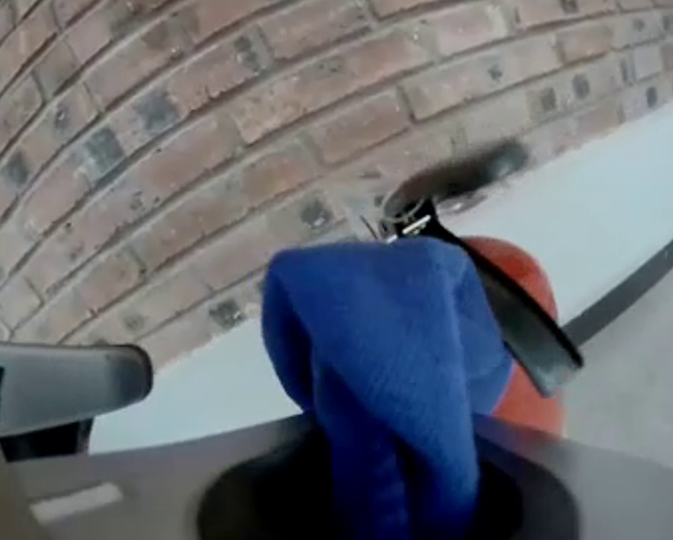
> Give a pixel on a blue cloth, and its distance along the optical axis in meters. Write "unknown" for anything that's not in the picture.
(x=381, y=373), 0.06 meters
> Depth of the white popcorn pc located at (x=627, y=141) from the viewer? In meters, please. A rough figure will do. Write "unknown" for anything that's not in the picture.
unknown
